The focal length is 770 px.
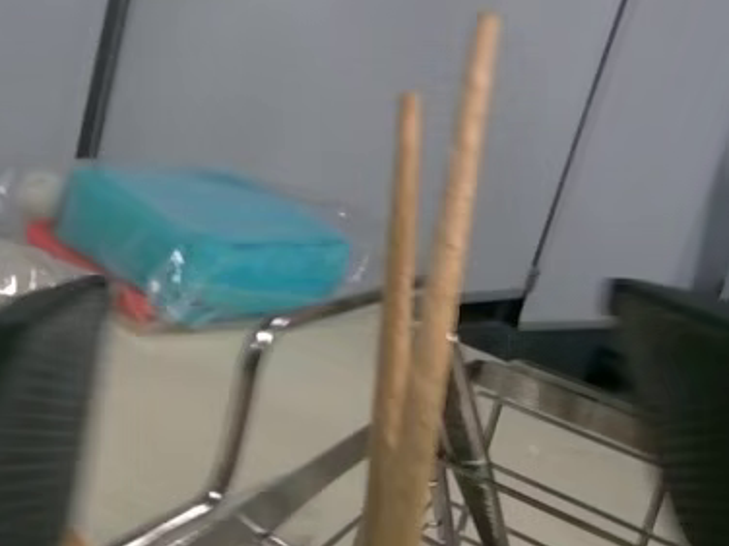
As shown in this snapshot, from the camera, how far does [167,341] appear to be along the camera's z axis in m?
0.566

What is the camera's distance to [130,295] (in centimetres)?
57.2

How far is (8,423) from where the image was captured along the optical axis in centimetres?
6.7

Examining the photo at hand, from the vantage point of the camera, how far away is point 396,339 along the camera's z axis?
0.125m

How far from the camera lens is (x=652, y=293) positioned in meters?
0.097

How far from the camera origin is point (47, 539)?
0.078m

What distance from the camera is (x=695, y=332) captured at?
86 mm

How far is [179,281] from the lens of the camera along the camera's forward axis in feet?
1.845
